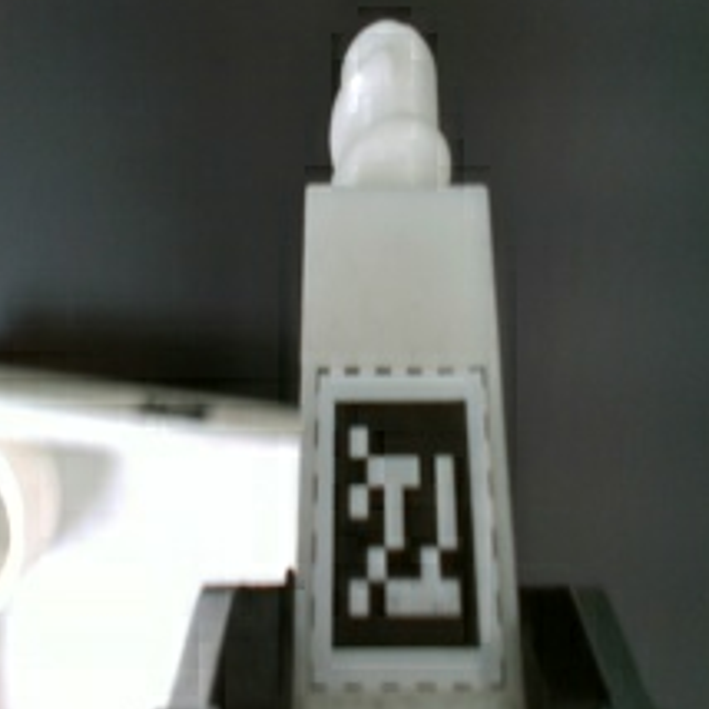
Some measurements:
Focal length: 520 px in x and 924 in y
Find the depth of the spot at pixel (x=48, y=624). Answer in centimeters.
19.6
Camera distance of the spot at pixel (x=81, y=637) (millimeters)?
197
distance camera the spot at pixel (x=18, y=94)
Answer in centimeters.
18.9
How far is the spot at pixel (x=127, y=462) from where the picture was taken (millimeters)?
196
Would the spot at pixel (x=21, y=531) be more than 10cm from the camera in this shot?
Yep
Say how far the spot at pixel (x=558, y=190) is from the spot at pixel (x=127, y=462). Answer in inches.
6.9
